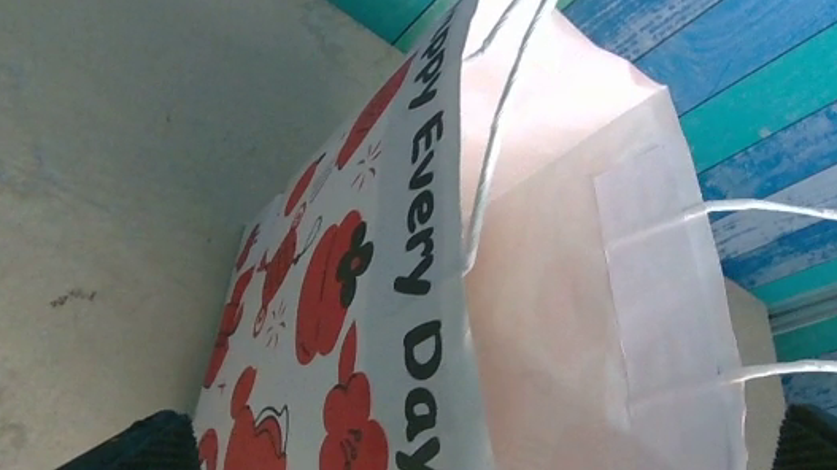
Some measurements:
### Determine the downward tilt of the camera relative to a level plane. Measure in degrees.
Roughly 46 degrees

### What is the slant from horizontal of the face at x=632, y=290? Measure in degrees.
Roughly 88 degrees

